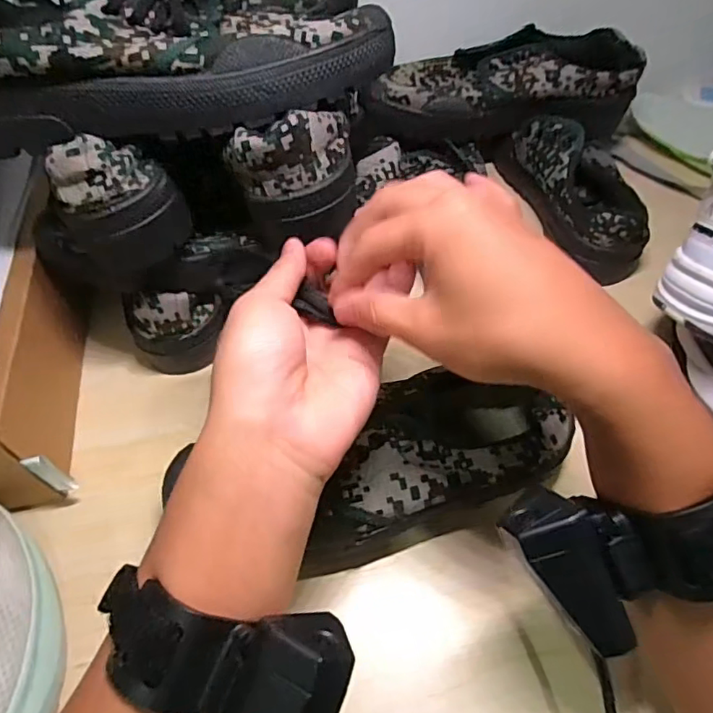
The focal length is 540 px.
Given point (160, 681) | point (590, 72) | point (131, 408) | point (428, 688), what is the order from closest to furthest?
1. point (160, 681)
2. point (428, 688)
3. point (131, 408)
4. point (590, 72)

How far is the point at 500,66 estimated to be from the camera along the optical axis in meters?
0.491

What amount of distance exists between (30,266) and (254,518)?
0.290m

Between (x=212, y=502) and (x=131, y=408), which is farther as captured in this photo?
(x=131, y=408)

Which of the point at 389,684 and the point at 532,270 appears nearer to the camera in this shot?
the point at 532,270

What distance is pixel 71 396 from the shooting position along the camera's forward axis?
414 mm

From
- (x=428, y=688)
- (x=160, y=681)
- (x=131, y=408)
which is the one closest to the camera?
(x=160, y=681)

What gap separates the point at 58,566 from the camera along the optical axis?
0.340 meters

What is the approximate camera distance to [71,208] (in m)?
0.304

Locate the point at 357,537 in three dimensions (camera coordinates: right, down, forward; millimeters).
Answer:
(1, 106, 314)

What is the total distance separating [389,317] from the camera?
0.242 m

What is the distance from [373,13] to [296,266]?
0.163 meters

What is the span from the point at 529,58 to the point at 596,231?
0.188 m

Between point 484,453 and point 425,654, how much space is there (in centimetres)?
12.0

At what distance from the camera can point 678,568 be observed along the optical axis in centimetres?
20.6

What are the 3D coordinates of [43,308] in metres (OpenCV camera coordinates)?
(-0.225, -0.035, 0.387)

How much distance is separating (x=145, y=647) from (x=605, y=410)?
0.193 m

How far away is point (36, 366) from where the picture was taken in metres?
0.366

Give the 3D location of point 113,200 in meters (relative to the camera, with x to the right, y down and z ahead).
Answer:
(-0.136, -0.088, 0.303)

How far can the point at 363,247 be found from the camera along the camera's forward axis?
0.244m

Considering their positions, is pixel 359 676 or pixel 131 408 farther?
pixel 131 408

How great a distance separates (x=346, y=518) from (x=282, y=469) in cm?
10.2

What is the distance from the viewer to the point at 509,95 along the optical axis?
48.1cm
